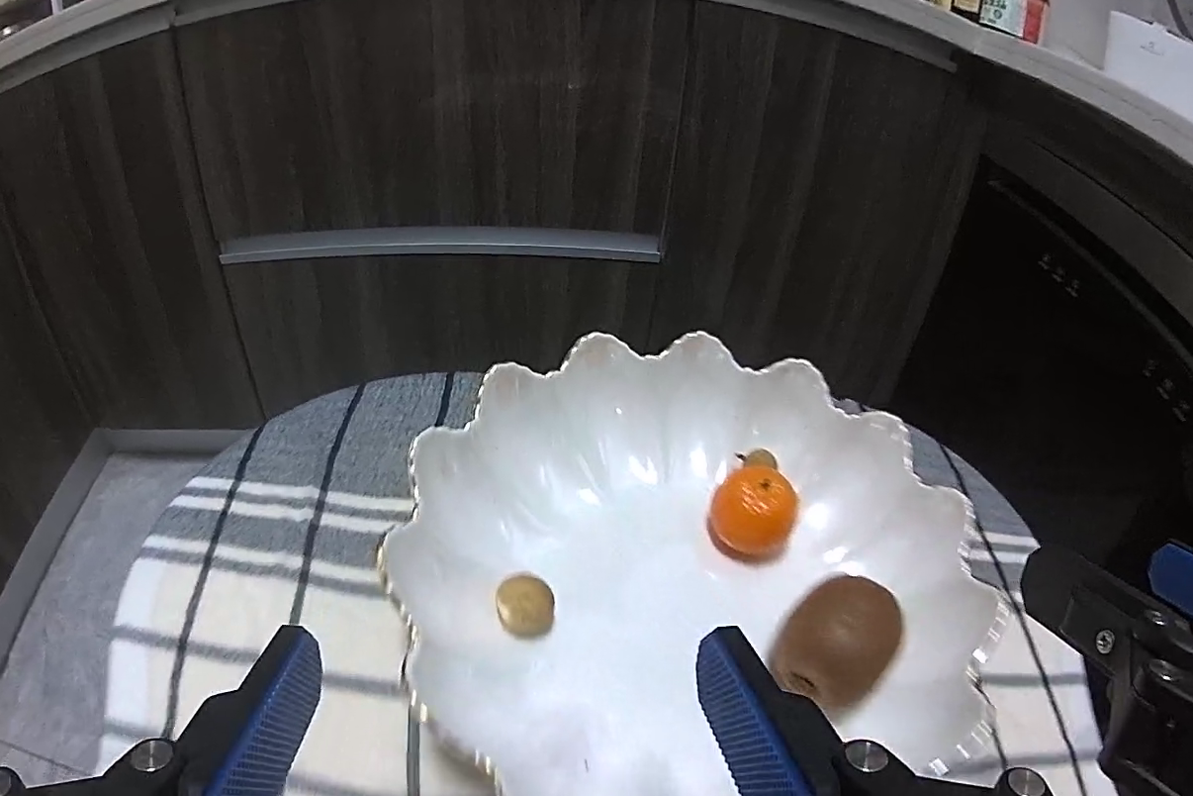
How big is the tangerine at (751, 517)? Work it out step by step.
True size ≈ 4.7 cm
Edge pixels: (742, 557), (764, 466)
Size in pixels = sqrt((764 - 742)^2 + (557 - 466)^2) = 94 px
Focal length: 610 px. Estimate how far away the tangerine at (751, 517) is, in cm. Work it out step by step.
Depth = focal length * true size / size in pixels = 610 * 4.7 / 94 = 30.5 cm
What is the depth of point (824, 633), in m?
0.225
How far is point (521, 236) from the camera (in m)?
0.707
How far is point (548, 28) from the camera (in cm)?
51.7
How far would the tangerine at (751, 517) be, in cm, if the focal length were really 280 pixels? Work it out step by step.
Depth = focal length * true size / size in pixels = 280 * 4.7 / 94 = 14.0 cm
